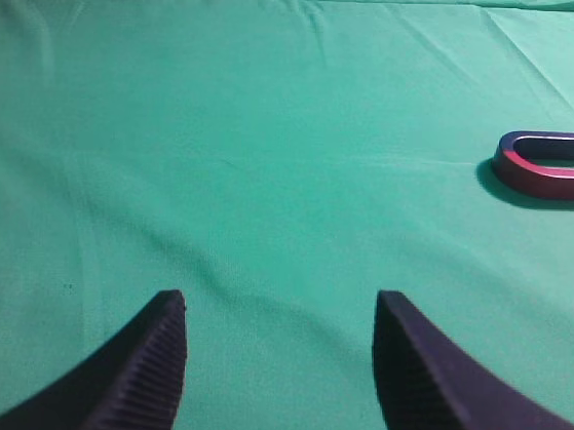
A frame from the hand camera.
Input: How far from the camera would you say the point at 358,116 is?
[A] 588 mm [B] 388 mm [C] 891 mm [D] 1349 mm
Output: B
Input: How far from the camera would you say the point at 13,322 is?
[A] 106 mm [B] 1095 mm [C] 503 mm [D] 231 mm
Output: D
Input: How far from the camera would you say the point at 354,144 is?
[A] 360 mm [B] 524 mm
Output: A
Input: How far from the camera would you say the point at 457,50 is?
[A] 251 mm [B] 131 mm [C] 68 mm [D] 484 mm
Output: D
Input: How far from the camera would you say the point at 280,73 is?
[A] 1727 mm [B] 864 mm [C] 432 mm
Output: C
Input: How far from the camera would you say the point at 474,69 is?
[A] 460 mm [B] 2146 mm [C] 213 mm [D] 993 mm
Output: A
Input: Let me check the distance from the point at 474,69 to the point at 354,144.
[A] 177 mm [B] 80 mm [C] 119 mm [D] 54 mm
Output: A
